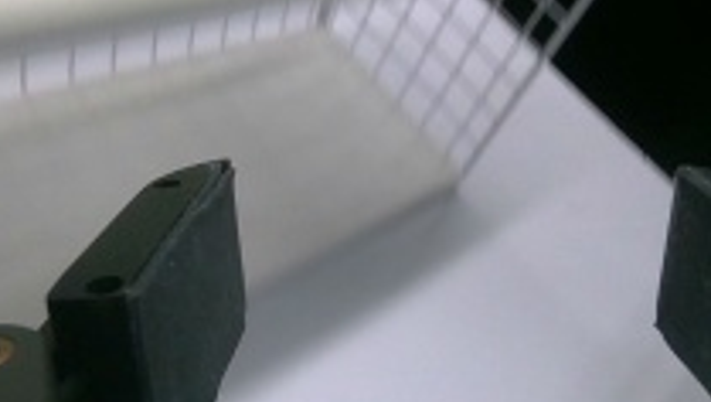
So which is further, the surface at (86, 366) or the surface at (637, 202)? Use a full sentence.
As for the surface at (86, 366) and the surface at (637, 202), the farther away is the surface at (637, 202).
So which is further, the surface at (209, 379) or the surface at (665, 80)? Use a full sentence.
As for the surface at (209, 379) and the surface at (665, 80), the farther away is the surface at (665, 80).
So which is further, the surface at (525, 315) or the surface at (304, 390)? Use a full sentence.
As for the surface at (525, 315) and the surface at (304, 390), the farther away is the surface at (525, 315).
what is distance between the surface at (525, 315) and the surface at (637, 202)
A rough figure will do. Use a full sentence.
The 3D distance between the surface at (525, 315) and the surface at (637, 202) comes to 18 centimetres.
how far is the surface at (86, 366) from the surface at (304, 390) in real life
A rough figure will do. Use a full sentence.
From the surface at (304, 390) to the surface at (86, 366) it is 29 centimetres.
Need depth of the surface at (648, 86) from the camera. A rough figure will do. Use a full sentence.
The depth of the surface at (648, 86) is 89 centimetres.
